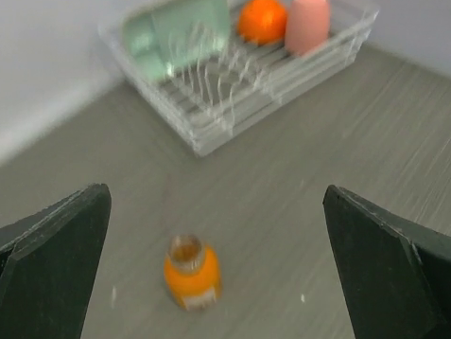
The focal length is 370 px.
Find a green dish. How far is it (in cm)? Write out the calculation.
Position in the image: (151, 28)
Opposite edges: (167, 0), (190, 62)
Span in the image = sqrt((190 - 167)^2 + (62 - 0)^2) = 66 px
Physical span: about 12.2 cm
Depth = focal length * physical span / span in the image = 370 * 12.2 / 66 = 68.4 cm
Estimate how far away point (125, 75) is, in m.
0.742
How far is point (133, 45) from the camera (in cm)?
64.4
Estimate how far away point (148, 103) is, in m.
0.688
